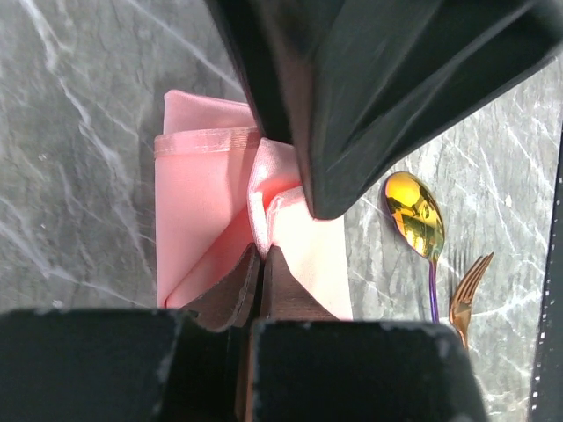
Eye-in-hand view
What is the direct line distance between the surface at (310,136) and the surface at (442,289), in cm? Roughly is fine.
21 centimetres

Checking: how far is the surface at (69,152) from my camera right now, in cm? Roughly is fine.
13 centimetres

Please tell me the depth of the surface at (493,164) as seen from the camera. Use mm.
262 millimetres

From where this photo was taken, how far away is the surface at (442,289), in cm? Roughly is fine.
24 centimetres

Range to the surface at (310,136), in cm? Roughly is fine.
8 centimetres

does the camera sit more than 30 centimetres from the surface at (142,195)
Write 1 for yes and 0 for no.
0

